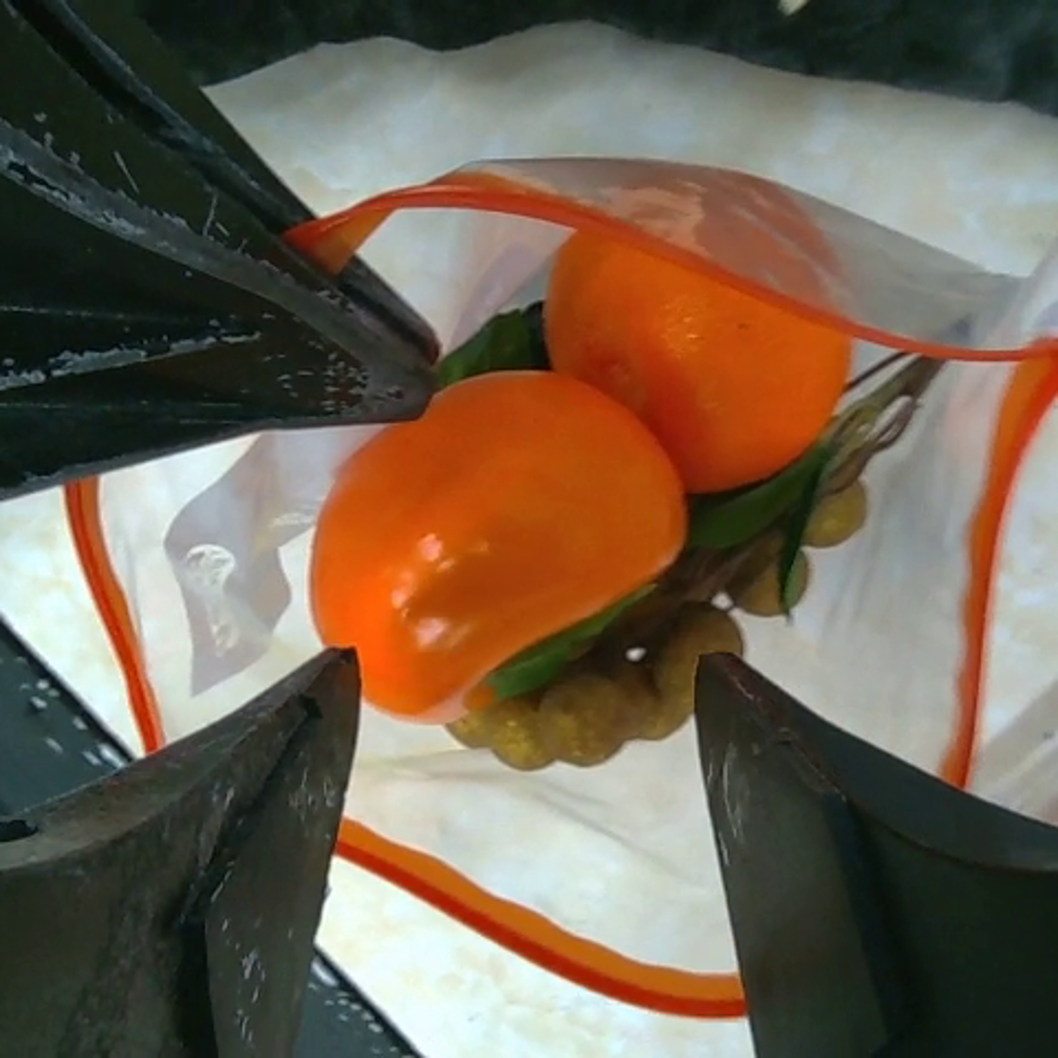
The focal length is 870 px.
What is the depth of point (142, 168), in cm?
9.3
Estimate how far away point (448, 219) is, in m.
0.365
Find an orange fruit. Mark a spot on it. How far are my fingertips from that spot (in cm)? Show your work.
Where the fingertips would meet: at (529, 653), depth ≈ 14.9 cm
Orange fruit: at (735, 380), depth ≈ 18.3 cm
Ahead = object depth − fingertip depth = 18.3 − 14.9 = 3.4 cm
Right of the fingertips ≈ 4.3 cm
Down from the fingertips ≈ -5.3 cm
Total distance = √(ahead² + right² + down²) = √(3.4² + 4.3² + (-5.3)²) = 7.6 cm
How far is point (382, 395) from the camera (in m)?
0.139
